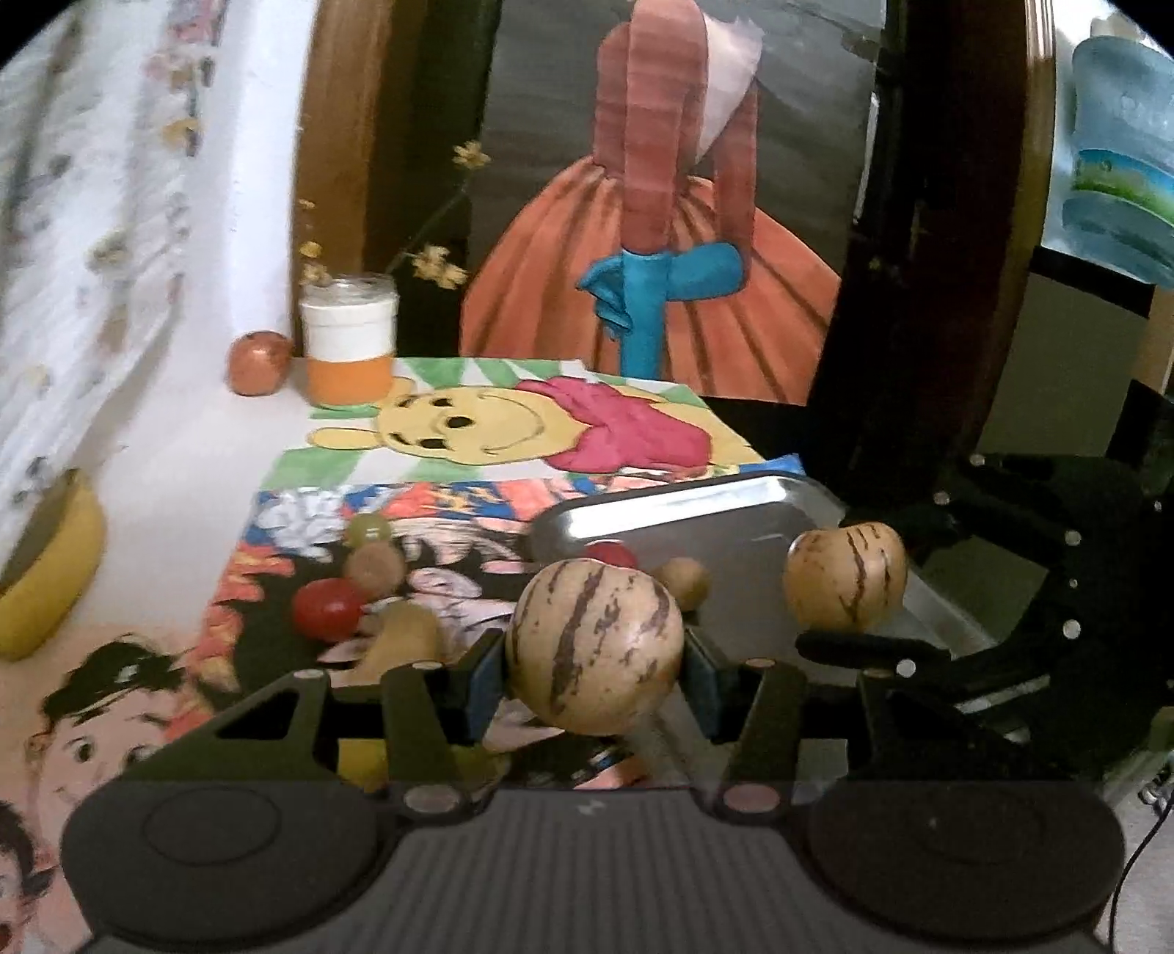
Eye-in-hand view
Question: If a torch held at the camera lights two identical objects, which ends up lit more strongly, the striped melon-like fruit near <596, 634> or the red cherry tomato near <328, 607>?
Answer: the striped melon-like fruit

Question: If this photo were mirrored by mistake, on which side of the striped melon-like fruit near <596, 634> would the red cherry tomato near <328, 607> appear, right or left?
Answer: right

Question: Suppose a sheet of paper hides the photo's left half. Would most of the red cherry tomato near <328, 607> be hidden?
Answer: yes

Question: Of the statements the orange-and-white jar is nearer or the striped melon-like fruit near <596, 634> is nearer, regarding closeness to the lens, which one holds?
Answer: the striped melon-like fruit is nearer

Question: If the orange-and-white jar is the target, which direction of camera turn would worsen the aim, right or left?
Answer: right

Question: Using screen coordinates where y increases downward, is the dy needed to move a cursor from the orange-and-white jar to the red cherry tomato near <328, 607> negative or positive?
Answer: positive

